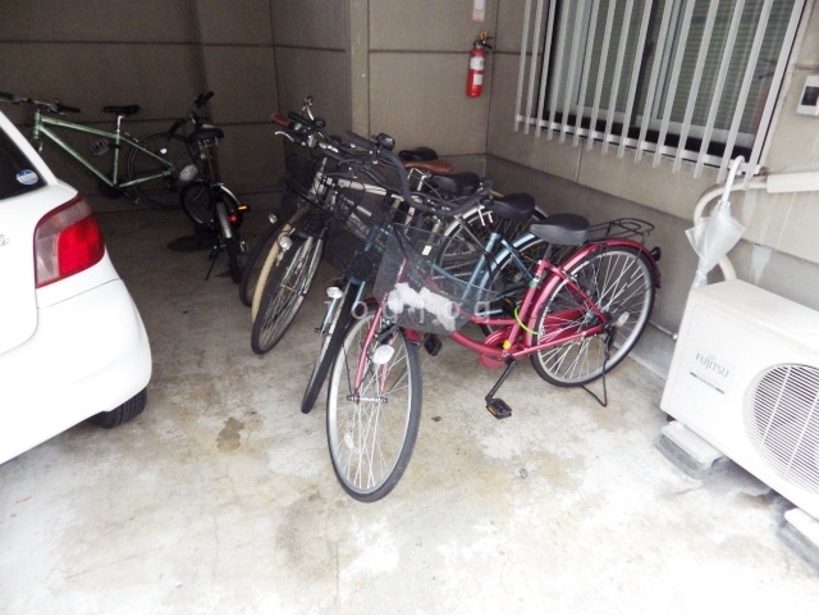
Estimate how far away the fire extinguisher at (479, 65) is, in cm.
327.6
